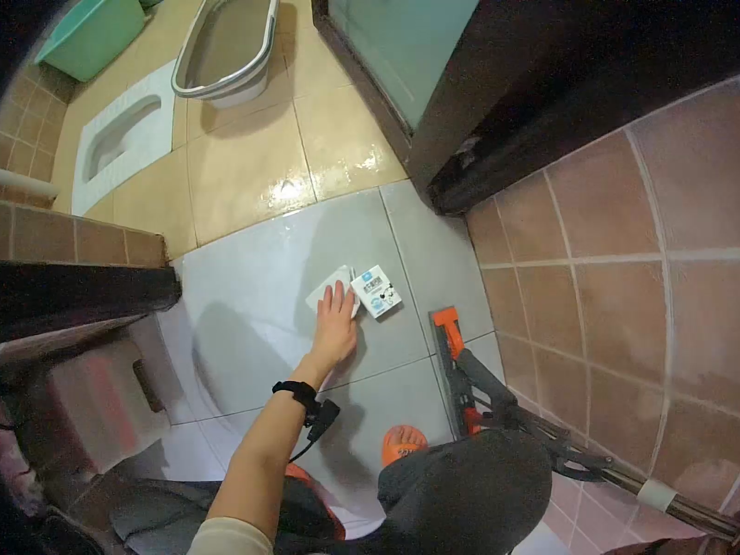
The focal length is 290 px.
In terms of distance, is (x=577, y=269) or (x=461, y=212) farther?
(x=461, y=212)

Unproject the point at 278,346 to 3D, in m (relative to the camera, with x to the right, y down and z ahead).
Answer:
(-0.198, 0.144, 0.574)

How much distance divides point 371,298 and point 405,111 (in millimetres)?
359

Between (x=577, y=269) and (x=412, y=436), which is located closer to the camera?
(x=577, y=269)

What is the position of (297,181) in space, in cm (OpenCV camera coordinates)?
(-16.1, -21.0, 58.3)

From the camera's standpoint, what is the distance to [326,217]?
0.58 meters

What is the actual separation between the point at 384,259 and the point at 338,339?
0.19m

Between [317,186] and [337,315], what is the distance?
0.917 ft

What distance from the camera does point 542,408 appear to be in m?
0.45

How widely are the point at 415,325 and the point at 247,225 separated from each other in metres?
0.42

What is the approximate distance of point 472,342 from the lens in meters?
0.63

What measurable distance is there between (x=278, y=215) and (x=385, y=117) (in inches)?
12.23

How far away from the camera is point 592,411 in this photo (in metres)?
0.29

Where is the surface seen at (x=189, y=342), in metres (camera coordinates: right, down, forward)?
(-0.425, 0.144, 0.554)

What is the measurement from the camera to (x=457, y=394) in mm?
543

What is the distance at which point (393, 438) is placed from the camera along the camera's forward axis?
558 mm

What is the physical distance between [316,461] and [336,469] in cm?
5.7

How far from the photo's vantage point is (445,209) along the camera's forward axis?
1.847 ft

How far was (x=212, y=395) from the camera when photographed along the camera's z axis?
0.55 m

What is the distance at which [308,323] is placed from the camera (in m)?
0.57

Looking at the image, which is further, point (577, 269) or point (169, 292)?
point (169, 292)
